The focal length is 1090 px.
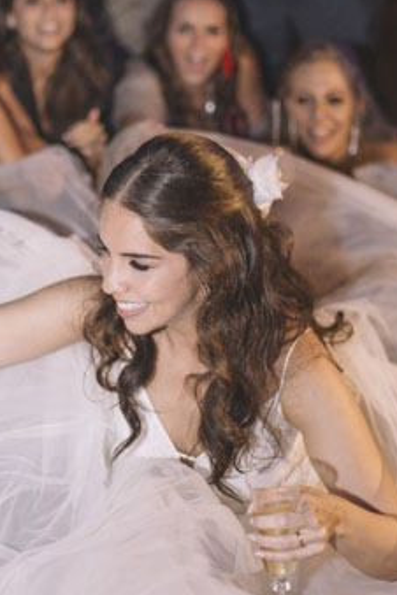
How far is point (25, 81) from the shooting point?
3.66 m

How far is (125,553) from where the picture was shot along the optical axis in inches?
62.7

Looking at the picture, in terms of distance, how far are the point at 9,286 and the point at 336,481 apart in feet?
2.47

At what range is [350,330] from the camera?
84.4 inches

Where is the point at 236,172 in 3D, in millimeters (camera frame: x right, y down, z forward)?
(64, -212, 1859)

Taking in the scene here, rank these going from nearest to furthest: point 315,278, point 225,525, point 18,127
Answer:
point 225,525
point 315,278
point 18,127

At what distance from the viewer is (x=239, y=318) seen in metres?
1.87

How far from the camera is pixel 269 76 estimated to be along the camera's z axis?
408cm

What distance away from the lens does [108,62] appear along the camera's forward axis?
3.72 meters

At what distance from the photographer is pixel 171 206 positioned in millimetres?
1747

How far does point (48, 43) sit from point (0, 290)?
1702 mm

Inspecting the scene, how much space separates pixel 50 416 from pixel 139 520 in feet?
1.23

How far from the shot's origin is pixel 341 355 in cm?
211

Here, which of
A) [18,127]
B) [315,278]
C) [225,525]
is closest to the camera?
[225,525]

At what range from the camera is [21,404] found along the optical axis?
1.98 metres

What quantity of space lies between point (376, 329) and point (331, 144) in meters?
1.01

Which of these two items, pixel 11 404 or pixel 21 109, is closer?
pixel 11 404

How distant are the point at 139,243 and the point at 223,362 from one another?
0.92 ft

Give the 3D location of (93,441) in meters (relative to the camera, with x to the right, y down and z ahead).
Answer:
(-0.19, 0.26, 1.94)

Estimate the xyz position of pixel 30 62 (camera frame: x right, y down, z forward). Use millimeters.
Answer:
(-563, -790, 3670)

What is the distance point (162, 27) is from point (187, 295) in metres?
2.10

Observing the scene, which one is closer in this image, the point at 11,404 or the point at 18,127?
the point at 11,404

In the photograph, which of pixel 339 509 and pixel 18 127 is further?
pixel 18 127
